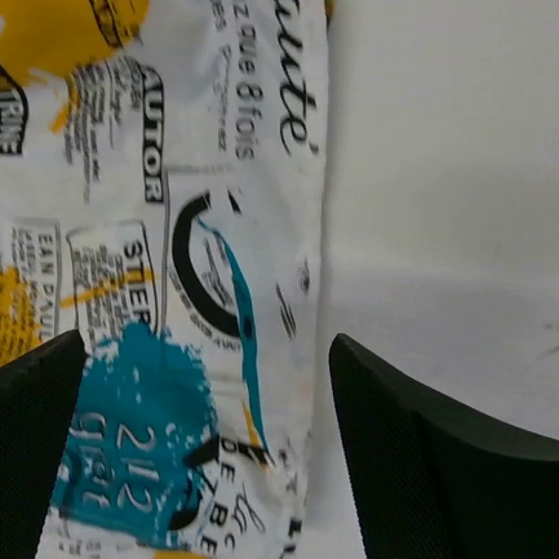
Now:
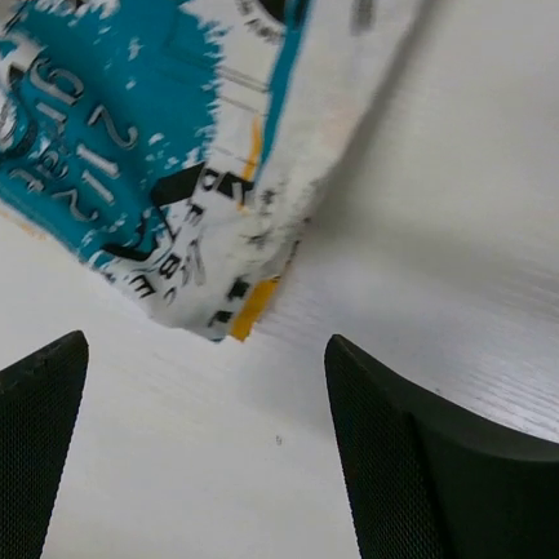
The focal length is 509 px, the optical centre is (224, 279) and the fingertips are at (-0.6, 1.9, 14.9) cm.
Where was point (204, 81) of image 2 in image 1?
[197, 383]
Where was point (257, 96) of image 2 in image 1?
[238, 386]
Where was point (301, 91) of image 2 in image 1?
[269, 377]
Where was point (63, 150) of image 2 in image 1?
[106, 459]
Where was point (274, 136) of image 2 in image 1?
[260, 411]
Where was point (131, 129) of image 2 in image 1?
[148, 429]
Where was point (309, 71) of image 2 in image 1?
[269, 363]
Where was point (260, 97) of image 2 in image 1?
[240, 387]
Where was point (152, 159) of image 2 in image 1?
[173, 446]
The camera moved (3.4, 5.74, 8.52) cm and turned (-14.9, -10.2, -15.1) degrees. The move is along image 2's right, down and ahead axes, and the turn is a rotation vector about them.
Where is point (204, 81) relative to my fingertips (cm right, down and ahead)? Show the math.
In image 1: (197, 383)
Lens distortion: small
Corrected for the turn = (197, 383) rotated by (14.9, 10.2, 15.1) degrees = (279, 252)
Parallax in y = 252 - 81 = 171 px
Pixels from centre = 252 - 279 = -27 px
Depth = (focal length * move down - pixels from centre * move ahead) / parallax = (509 * 5.74 - (-27) * 8.52) / 171 = (2921.66 - (-230.04)) / 171 = 3151.7 / 171 = 18.4 cm
Right of the camera = (x - centre x) * depth / focal length = (204 - 224) * 18.4 / 509 = -0.7 cm
Down from the camera = (y - centre y) * depth / focal length = (81 - 279) * 18.4 / 509 = -7.2 cm
From the fingertips = (right, down, depth) - fingertips = (-0.7, -7.2, 18.4) - (-0.6, 1.9, 14.9) = (-0.1, -9.1, 3.5) cm
Between the fingers? no
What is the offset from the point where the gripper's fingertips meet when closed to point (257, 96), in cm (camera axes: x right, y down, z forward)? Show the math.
In image 1: (238, 386)
Lens distortion: small
Corrected for the turn = (238, 386) rotated by (14.9, 10.2, 15.1) degrees = (317, 266)
Parallax in y = 266 - 96 = 170 px
Pixels from centre = 266 - 279 = -13 px
Depth = (focal length * move down - pixels from centre * move ahead) / parallax = (509 * 5.74 - (-13) * 8.52) / 170 = (2921.66 - (-110.76)) / 170 = 3032.42 / 170 = 17.8 cm
Right of the camera = (x - centre x) * depth / focal length = (257 - 224) * 17.8 / 509 = 1.2 cm
Down from the camera = (y - centre y) * depth / focal length = (96 - 279) * 17.8 / 509 = -6.4 cm
From the fingertips = (right, down, depth) - fingertips = (1.2, -6.4, 17.8) - (-0.6, 1.9, 14.9) = (1.8, -8.3, 2.9) cm
Between the fingers? no
